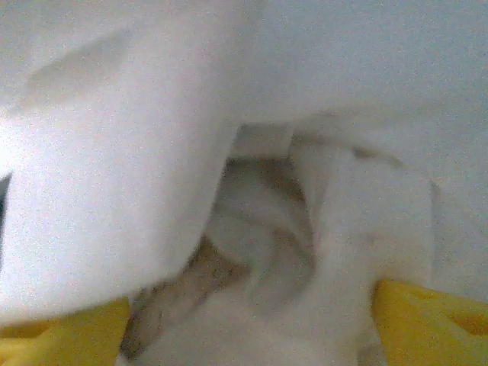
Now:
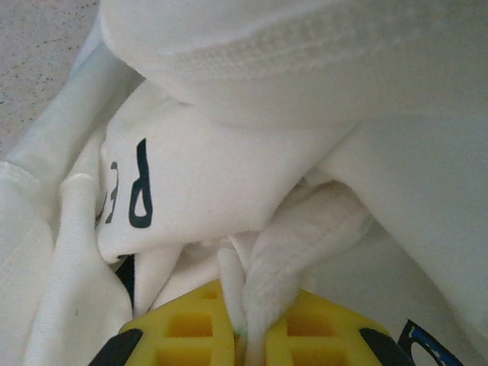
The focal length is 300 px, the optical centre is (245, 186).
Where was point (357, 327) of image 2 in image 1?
on the gripper
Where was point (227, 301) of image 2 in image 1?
moved
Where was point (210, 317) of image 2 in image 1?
moved
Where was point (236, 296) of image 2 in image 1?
moved
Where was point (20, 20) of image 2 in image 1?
out of view
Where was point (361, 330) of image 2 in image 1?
on the gripper
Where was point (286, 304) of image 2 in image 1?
moved
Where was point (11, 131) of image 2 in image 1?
out of view
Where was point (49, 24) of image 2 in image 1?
out of view
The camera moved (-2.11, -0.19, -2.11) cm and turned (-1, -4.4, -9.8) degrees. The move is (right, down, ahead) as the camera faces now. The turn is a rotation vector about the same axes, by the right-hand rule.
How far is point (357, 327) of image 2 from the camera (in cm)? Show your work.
Same point in image 1: it moves with the camera, so can't triangulate
Estimated depth ≈ 6.3 cm
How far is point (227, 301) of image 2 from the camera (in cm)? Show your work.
Same point in image 1: it moved, so can't triangulate
Estimated depth ≈ 7.4 cm
